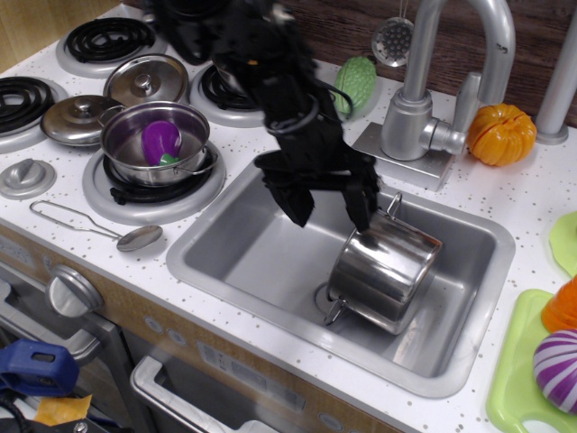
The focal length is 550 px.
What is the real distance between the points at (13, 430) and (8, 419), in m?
0.007
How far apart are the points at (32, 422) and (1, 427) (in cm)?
1.4
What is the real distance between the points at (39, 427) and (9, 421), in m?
0.01
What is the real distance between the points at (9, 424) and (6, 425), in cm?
0.1
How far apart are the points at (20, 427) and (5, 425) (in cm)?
0.7
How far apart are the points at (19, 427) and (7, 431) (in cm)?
0.5
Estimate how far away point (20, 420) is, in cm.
25.9
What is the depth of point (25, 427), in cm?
25.7
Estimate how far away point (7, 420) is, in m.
0.26
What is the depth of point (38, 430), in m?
0.26
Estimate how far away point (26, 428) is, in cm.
25.6
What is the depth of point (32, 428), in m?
0.26
